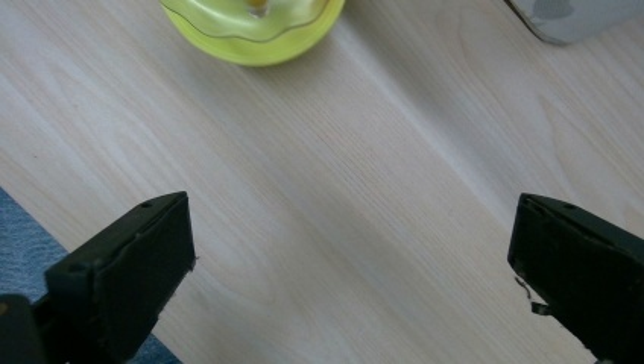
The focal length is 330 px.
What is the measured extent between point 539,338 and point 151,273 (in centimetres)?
22.4

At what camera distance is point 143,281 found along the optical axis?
7.0 centimetres

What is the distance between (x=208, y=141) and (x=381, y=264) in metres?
0.120

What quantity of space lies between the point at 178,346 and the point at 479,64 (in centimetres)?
23.6

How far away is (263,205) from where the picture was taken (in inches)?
7.29

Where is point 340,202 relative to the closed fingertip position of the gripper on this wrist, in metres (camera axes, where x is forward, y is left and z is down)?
(0.076, -0.002, 0.005)

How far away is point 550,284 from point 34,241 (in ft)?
0.845

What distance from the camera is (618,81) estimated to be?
197 mm

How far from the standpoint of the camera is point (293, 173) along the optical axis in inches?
7.32

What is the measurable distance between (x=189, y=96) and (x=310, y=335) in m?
0.151

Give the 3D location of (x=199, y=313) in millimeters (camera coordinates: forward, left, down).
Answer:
(184, 68, 74)

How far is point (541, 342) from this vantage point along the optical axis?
19.8 centimetres

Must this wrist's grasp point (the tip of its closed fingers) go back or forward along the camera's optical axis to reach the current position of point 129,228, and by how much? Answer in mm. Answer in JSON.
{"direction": "back", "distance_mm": 42}

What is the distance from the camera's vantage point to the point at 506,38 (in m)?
0.192

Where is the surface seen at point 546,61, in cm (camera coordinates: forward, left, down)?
(19.4, -13.3, -7.1)

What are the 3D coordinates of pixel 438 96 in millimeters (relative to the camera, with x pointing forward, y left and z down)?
(190, -67, -49)

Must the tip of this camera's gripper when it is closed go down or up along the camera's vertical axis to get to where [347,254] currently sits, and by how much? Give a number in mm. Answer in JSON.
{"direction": "down", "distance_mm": 35}

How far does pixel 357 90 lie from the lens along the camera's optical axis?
7.37 inches

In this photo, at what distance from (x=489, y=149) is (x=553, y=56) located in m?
0.067

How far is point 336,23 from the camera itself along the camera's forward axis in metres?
0.185

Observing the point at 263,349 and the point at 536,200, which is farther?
the point at 263,349

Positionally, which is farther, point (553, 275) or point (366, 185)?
point (366, 185)

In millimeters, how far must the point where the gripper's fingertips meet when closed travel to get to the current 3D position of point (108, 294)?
73

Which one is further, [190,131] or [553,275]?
[190,131]

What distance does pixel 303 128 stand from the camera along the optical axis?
0.609 feet
